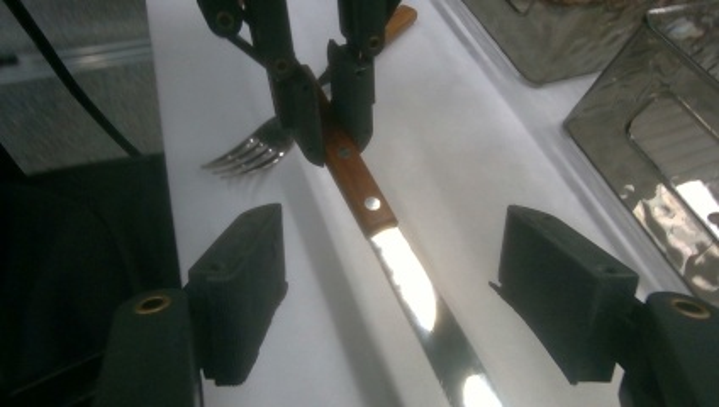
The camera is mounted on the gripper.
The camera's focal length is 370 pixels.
What is the depth value of the knife at 373,207 in inches? No need to be exact.
=> The distance from the camera to the knife at 373,207 is 5 inches.
What is the depth value of the surface at 85,387 in inches? No need to be exact.
=> From the viewpoint of this photo, the surface at 85,387 is 7 inches away.
Give me the range from the camera to the surface at 245,329. Report lengths in inches. No need to be exact.
=> Measured from the camera, the surface at 245,329 is 3 inches away.
Can you tell how far the surface at 77,353 is from the camera in inches? No need to be exact.
=> Measured from the camera, the surface at 77,353 is 7 inches away.
What is the depth value of the surface at 558,167 in inches? No need to be exact.
=> Measured from the camera, the surface at 558,167 is 9 inches away.
I'd like the distance from the camera to the surface at 472,219. Report lengths in inches. No need to be exact.
=> The picture puts the surface at 472,219 at a depth of 8 inches.
please estimate depth for the surface at 682,216
Report lengths in inches. No need to be exact.
=> The scene depth at the surface at 682,216 is 7 inches.
